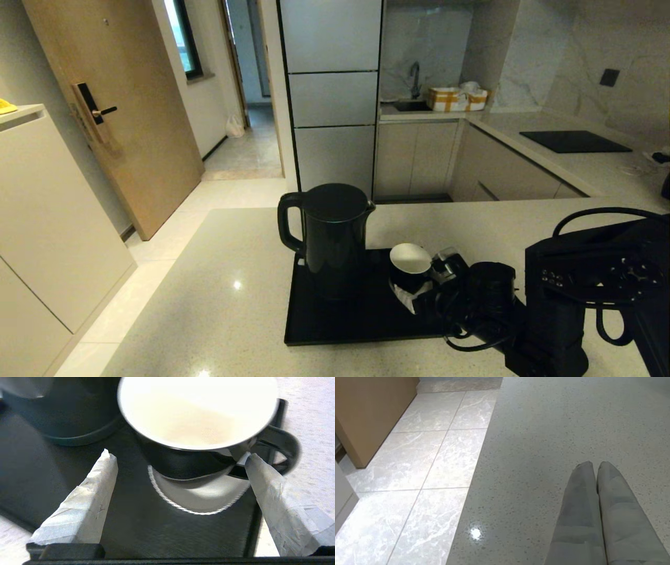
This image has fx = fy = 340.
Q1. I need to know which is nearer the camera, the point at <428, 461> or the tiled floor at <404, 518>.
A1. The tiled floor at <404, 518>

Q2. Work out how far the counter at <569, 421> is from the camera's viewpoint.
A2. Around 0.62 metres

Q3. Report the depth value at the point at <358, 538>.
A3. Around 1.81 metres

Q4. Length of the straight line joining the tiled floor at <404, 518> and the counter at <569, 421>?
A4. Around 1.44 metres

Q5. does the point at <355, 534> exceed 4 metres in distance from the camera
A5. Nope

